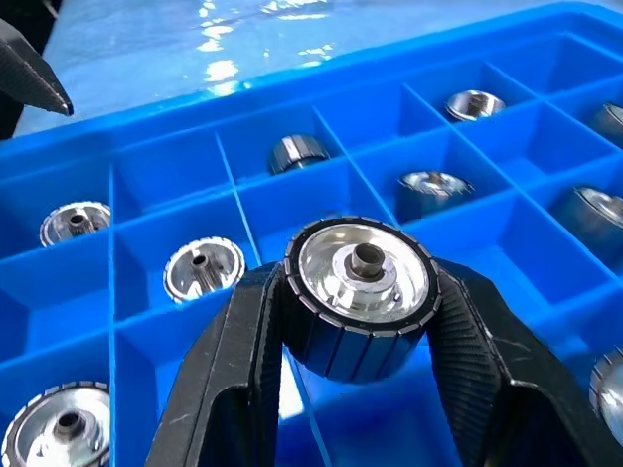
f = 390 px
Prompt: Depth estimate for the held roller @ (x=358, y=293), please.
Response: 3.1 inches

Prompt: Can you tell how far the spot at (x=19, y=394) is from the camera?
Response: 5.2 inches

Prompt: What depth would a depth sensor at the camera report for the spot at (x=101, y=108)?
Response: 11.9 inches

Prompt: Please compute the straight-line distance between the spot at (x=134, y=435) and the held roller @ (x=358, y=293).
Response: 3.6 inches

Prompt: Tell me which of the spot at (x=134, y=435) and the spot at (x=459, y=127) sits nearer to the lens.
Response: the spot at (x=134, y=435)

